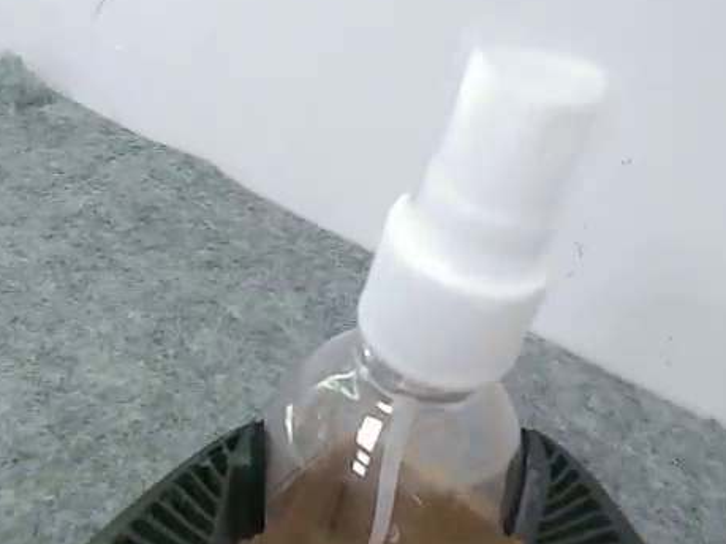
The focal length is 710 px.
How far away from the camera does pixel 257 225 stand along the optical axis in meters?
0.286

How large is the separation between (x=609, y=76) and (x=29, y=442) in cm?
20.9

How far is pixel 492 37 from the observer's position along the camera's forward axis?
252 millimetres

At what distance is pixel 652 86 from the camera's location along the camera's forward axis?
9.20 inches

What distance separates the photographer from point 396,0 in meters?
0.264

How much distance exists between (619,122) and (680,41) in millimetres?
31

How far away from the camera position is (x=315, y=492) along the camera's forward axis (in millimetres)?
118

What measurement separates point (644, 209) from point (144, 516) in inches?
8.40

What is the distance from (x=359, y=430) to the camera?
0.113 m

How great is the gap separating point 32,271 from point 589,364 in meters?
0.199

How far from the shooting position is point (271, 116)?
0.317 meters

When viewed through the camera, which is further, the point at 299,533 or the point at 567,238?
the point at 567,238

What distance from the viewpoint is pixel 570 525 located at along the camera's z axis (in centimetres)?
10.0

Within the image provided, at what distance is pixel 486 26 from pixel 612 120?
54 millimetres

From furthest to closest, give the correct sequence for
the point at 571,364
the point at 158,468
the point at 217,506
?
the point at 571,364
the point at 158,468
the point at 217,506

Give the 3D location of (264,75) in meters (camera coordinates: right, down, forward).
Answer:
(-0.042, -0.084, 0.310)

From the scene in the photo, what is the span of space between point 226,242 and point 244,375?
6.7cm

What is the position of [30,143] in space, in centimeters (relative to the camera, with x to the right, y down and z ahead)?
(-13.6, -5.3, 29.5)

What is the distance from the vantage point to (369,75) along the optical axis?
284mm

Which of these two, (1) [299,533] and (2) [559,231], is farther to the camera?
(2) [559,231]

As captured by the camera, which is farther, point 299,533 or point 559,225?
point 559,225

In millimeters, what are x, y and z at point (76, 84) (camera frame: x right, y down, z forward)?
(-143, -94, 362)

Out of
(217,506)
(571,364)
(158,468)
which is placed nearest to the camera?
(217,506)
